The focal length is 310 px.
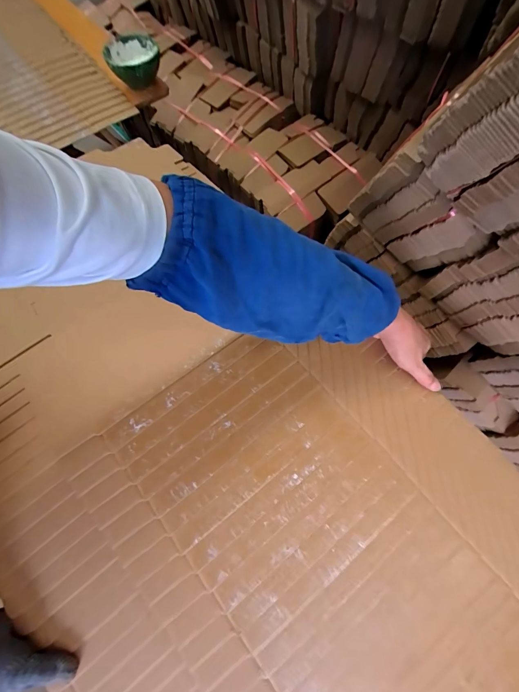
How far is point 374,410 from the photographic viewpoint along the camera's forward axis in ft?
1.32

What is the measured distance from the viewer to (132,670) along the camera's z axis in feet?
1.14

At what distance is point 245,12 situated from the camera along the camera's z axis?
103.1cm

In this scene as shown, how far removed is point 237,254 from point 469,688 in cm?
51.1

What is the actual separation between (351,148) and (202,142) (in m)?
0.55

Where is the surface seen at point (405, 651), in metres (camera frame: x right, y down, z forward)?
(0.158, 0.332, 0.338)

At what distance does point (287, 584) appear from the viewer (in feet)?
1.13

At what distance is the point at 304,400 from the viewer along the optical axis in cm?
40.3

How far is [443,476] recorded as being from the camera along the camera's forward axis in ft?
1.24

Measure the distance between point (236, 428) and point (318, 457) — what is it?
0.11 m

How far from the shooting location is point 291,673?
0.33 metres

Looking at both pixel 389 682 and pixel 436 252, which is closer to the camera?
pixel 389 682

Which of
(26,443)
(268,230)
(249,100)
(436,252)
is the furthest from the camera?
(249,100)

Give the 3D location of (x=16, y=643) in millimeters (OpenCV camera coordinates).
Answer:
(-274, 335, 348)

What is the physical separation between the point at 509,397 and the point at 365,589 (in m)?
0.62

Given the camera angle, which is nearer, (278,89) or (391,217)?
(391,217)

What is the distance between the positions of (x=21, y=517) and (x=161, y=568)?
198mm

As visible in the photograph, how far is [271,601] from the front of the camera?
1.117 ft

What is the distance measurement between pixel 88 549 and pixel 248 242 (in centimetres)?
40.3

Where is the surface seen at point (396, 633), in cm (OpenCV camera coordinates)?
(14.9, 31.4, 34.0)

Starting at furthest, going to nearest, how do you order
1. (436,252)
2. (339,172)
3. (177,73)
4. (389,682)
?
(177,73), (339,172), (436,252), (389,682)

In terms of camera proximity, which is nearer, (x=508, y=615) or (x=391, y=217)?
(x=508, y=615)

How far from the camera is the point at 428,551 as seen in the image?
35.5 centimetres
